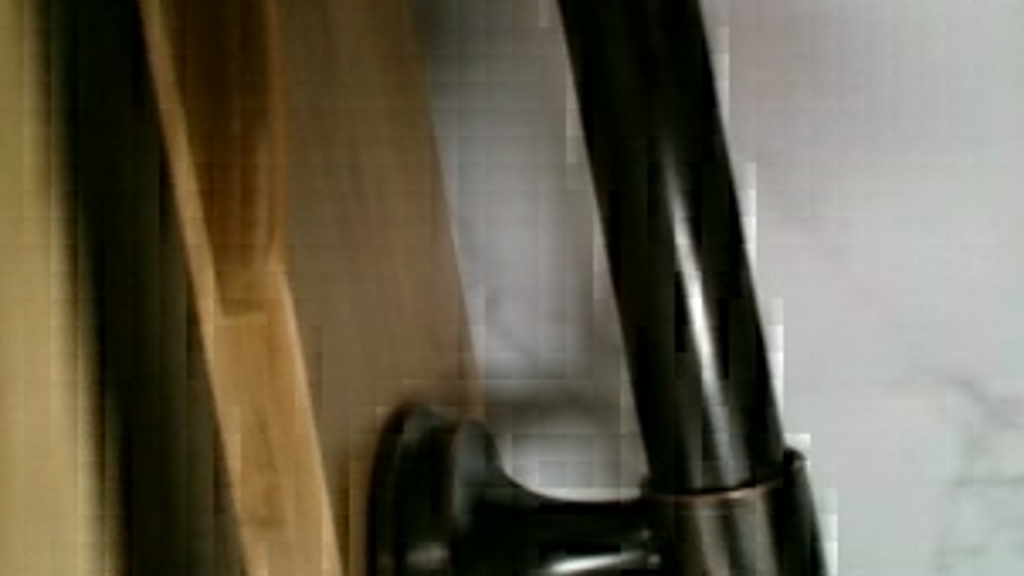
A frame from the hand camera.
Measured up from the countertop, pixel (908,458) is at 0.0 centimetres.
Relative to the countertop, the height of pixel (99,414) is 12.8 centimetres.
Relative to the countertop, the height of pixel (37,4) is 12.9 centimetres.
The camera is 24.1 centimetres above the countertop.
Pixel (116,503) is 12.7 centimetres above the countertop.
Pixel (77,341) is 13.0 centimetres above the countertop.
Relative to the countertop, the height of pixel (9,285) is 13.2 centimetres.
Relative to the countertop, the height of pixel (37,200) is 13.2 centimetres.
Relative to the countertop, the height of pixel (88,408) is 13.0 centimetres.
